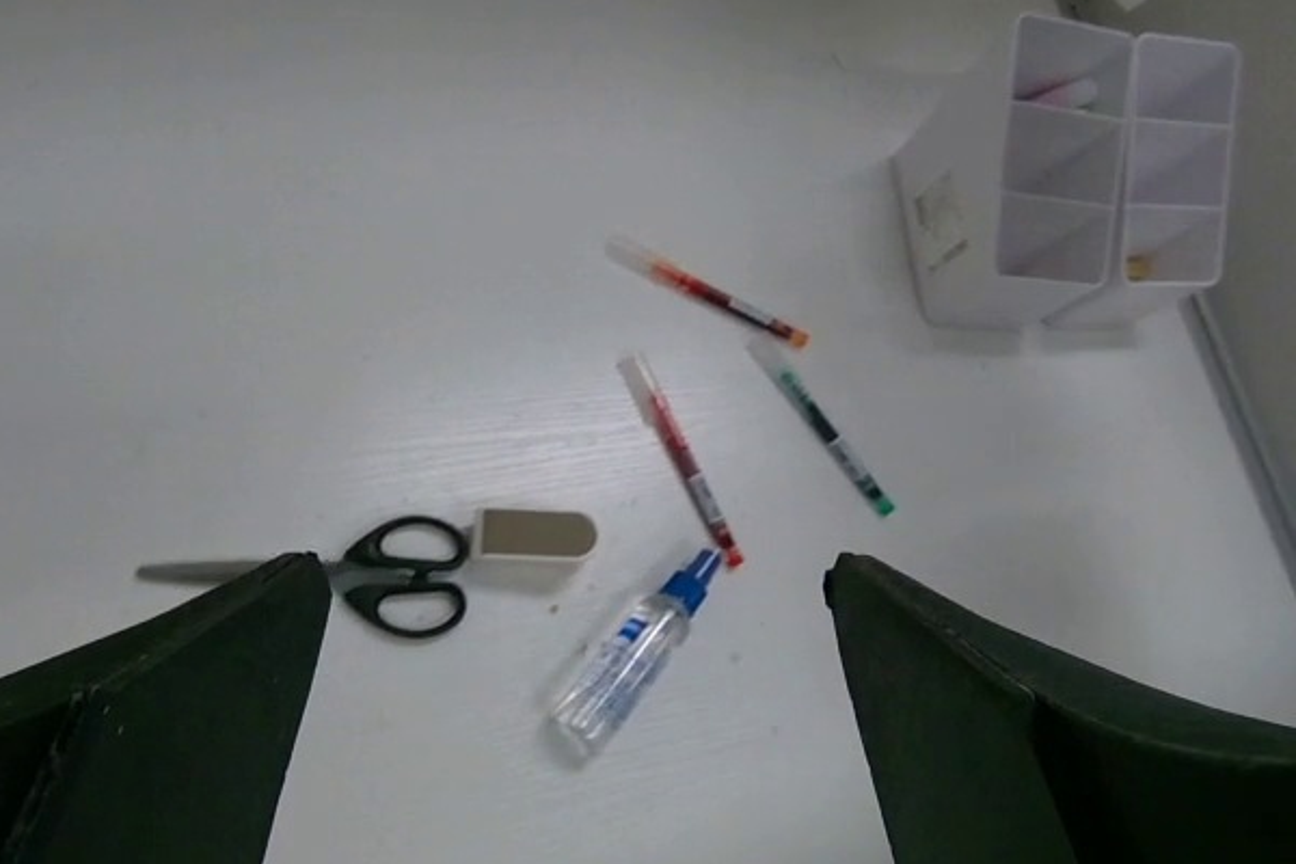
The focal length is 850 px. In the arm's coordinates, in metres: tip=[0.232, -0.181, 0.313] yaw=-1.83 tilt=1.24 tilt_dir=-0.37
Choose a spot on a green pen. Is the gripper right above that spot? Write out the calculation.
Green pen: pixel (765, 353)
Where the gripper would land: (422, 699)
Error right in the picture ≈ 0.202 m
Error up in the picture ≈ 0.219 m
Picture right, in the arm's axes = (cos(yaw), sin(yaw)) = (cos(-1.83), sin(-1.83)) = (-0.256, -0.967)
Picture up, in the arm's axes = (-sin(yaw), cos(yaw)) = (0.967, -0.256)
Move = error right * picture right + error up * picture up = 0.202 * (-0.256, -0.967) + 0.219 * (0.967, -0.256) = (0.160, -0.251) m
New position = tip + move = (0.232, -0.181) + (0.160, -0.251) = (0.392, -0.432) m
Distance to move = sqrt(0.160^2 + (-0.251)^2) = 0.298 m
Lined up (within 0.02 m)? 0.298 >= 0.02, so no
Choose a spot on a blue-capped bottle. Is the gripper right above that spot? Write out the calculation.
Blue-capped bottle: pixel (621, 666)
Where the gripper would land: (422, 699)
Error right in the picture ≈ 0.096 m
Error up in the picture ≈ 0.016 m
Picture right, in the arm's axes = (cos(yaw), sin(yaw)) = (cos(-1.83), sin(-1.83)) = (-0.256, -0.967)
Picture up, in the arm's axes = (-sin(yaw), cos(yaw)) = (0.967, -0.256)
Move = error right * picture right + error up * picture up = 0.096 * (-0.256, -0.967) + 0.016 * (0.967, -0.256) = (-0.009, -0.097) m
New position = tip + move = (0.232, -0.181) + (-0.009, -0.097) = (0.223, -0.278) m
Distance to move = sqrt((-0.009)^2 + (-0.097)^2) = 0.097 m
Lined up (within 0.02 m)? 0.097 >= 0.02, so no
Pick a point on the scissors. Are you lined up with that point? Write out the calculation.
Scissors: pixel (368, 575)
Where the gripper would land: (422, 699)
Error right in the picture ≈ -0.032 m
Error up in the picture ≈ 0.061 m
Picture right, in the arm's axes = (cos(yaw), sin(yaw)) = (cos(-1.83), sin(-1.83)) = (-0.256, -0.967)
Picture up, in the arm's axes = (-sin(yaw), cos(yaw)) = (0.967, -0.256)
Move = error right * picture right + error up * picture up = -0.032 * (-0.256, -0.967) + 0.061 * (0.967, -0.256) = (0.067, 0.015) m
New position = tip + move = (0.232, -0.181) + (0.067, 0.015) = (0.299, -0.166) m
Distance to move = sqrt(0.067^2 + 0.015^2) = 0.069 m
Lined up (within 0.02 m)? 0.069 >= 0.02, so no
